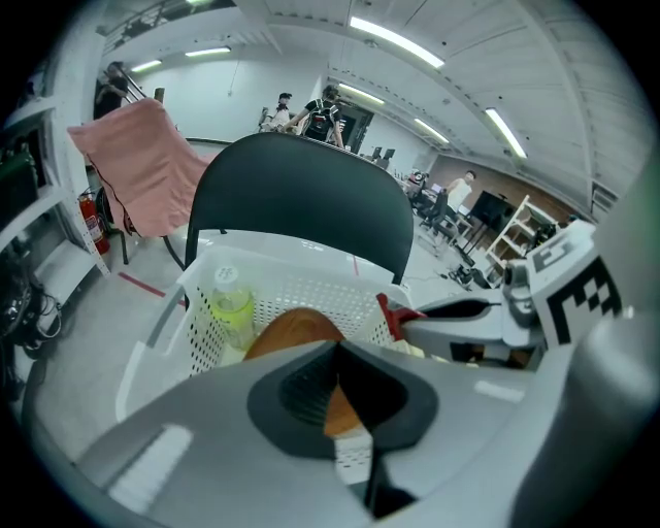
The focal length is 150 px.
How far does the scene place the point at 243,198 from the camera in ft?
0.742

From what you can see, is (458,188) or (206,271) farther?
(458,188)

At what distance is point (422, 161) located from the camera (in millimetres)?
4370

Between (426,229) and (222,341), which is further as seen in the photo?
(426,229)

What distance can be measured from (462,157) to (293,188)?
20.489 ft

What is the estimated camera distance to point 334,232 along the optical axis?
0.948 ft

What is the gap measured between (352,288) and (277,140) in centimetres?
28.5

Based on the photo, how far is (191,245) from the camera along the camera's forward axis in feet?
0.714

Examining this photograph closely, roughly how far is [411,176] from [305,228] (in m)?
4.100

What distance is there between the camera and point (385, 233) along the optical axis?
0.987 ft

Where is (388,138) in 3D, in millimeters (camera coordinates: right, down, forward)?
(1708, -4046, 4066)

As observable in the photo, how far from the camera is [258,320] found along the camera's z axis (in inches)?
12.03

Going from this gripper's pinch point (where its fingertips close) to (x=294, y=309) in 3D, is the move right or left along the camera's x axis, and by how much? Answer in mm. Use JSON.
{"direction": "left", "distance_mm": 87}

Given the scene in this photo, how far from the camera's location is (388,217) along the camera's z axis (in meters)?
0.292

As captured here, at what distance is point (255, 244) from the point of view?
1.124 metres

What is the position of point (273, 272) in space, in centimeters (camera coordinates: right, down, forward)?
(-9.8, 1.4, 23.9)

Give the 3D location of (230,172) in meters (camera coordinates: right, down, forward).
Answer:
(-0.171, -0.149, 0.204)

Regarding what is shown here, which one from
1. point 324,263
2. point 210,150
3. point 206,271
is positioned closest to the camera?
point 206,271

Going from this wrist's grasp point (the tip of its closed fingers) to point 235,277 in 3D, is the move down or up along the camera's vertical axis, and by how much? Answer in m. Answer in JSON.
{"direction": "up", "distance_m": 0.037}

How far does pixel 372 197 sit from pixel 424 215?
5006 millimetres

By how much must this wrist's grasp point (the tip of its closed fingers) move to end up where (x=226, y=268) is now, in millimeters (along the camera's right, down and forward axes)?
(-142, -48, 59)

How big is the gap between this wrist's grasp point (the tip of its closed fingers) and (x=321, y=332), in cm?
22.3

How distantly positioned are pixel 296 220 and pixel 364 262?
1240 mm

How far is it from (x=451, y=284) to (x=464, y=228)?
2.775m

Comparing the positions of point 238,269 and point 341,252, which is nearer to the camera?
point 238,269

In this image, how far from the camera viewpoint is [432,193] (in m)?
4.319

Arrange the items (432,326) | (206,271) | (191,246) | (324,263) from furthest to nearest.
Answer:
1. (324,263)
2. (191,246)
3. (206,271)
4. (432,326)
